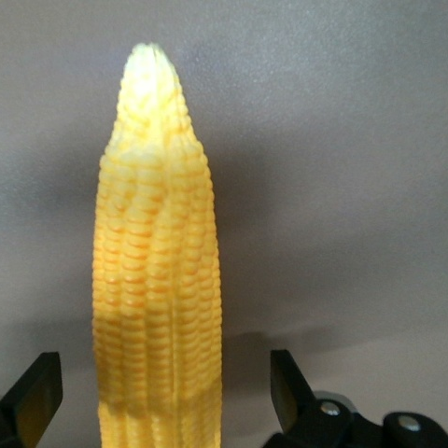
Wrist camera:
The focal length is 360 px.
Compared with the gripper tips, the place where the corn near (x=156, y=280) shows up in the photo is higher.
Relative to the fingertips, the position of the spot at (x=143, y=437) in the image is lower.
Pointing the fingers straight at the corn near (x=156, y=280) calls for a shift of 0.1 centimeters left and 4.5 centimeters up.
